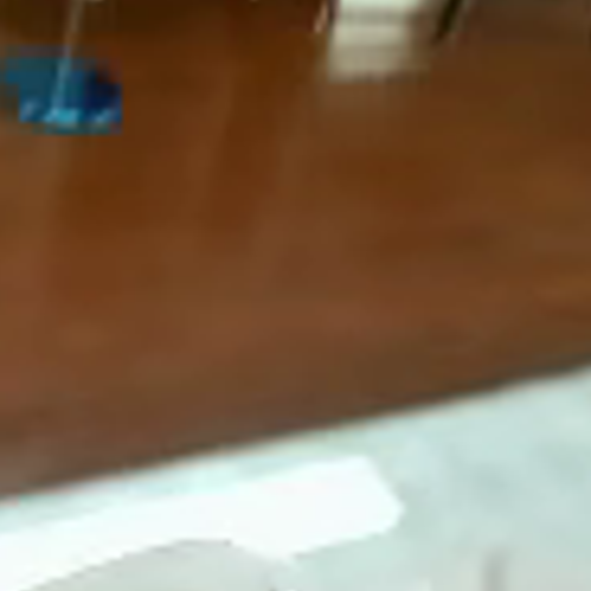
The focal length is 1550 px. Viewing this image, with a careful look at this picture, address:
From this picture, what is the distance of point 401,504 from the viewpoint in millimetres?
1049

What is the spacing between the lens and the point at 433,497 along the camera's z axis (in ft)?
3.49

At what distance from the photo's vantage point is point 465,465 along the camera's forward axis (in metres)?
1.10

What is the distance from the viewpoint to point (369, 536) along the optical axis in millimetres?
1015

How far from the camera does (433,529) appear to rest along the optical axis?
1037mm

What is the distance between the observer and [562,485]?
111.7 centimetres

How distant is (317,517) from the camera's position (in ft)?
3.33

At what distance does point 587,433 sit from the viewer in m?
1.17
